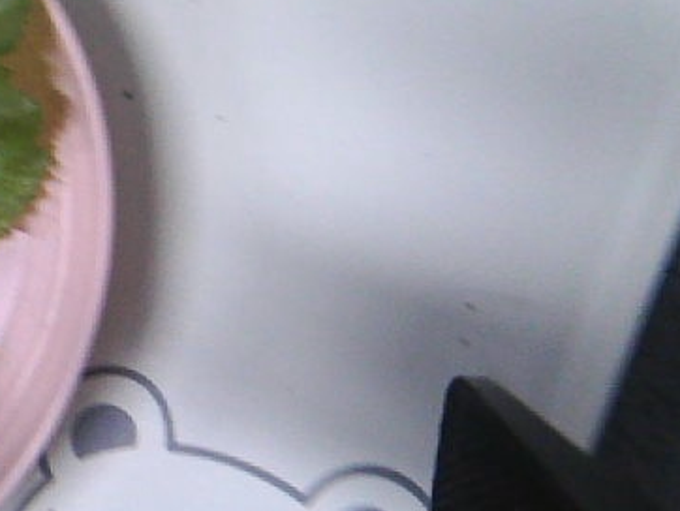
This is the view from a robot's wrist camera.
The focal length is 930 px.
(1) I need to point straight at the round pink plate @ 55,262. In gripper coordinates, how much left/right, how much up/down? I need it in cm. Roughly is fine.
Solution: In the gripper's own frame, pointing the fingers straight at the round pink plate @ 55,262 calls for a shift of 4 cm to the left and 3 cm down.
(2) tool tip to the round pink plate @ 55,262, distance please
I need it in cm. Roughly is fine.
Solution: Distance is 13 cm.
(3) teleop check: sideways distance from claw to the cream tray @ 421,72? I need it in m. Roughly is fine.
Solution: 0.05 m to the right to line up with the cream tray @ 421,72.
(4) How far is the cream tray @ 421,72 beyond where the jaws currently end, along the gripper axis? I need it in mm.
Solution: 120 mm forward.
